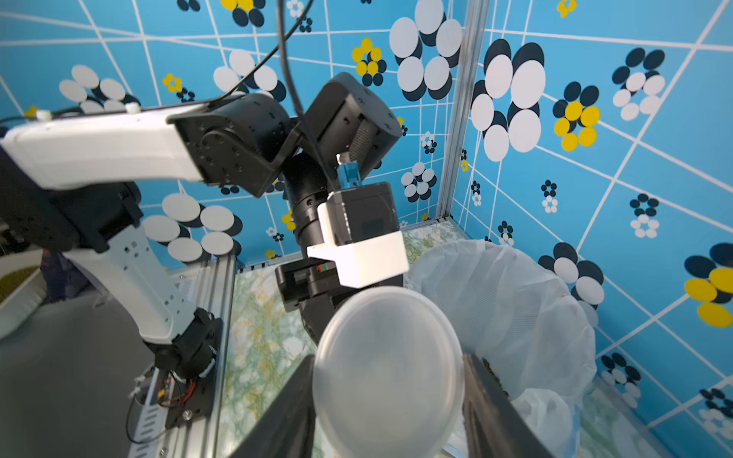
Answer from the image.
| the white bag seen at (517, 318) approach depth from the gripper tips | 25.2 centimeters. |
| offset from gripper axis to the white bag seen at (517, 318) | 22.3 centimeters to the right; 23.1 centimeters down. |
